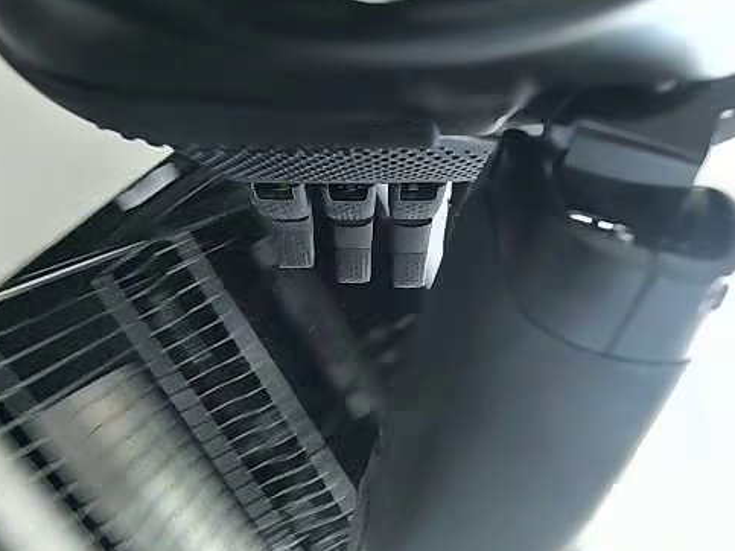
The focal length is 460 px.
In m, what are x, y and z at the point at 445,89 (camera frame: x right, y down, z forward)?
(0.010, -0.024, 0.059)

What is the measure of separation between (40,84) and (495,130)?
2.46 inches

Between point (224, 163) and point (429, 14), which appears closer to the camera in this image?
point (429, 14)

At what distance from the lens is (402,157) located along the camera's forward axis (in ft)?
0.268

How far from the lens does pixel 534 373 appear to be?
0.233ft

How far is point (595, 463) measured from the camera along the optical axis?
0.244ft

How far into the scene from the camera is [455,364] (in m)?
0.079

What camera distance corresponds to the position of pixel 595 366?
67 millimetres

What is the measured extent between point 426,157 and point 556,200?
2.8cm

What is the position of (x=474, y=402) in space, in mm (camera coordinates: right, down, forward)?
(18, 21, 78)

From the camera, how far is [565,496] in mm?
79

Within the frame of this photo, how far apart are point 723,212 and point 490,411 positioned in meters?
0.045

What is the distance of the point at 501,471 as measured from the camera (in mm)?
80

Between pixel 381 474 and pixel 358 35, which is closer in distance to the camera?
pixel 358 35

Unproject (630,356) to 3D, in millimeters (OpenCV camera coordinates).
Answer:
(38, 12, 65)

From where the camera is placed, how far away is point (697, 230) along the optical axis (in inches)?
2.29

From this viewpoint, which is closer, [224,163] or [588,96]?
[588,96]

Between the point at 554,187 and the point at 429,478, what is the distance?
5.7cm

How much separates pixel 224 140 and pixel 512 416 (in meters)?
0.063

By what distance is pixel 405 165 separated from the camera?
0.284 ft

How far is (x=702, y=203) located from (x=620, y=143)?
0.047ft
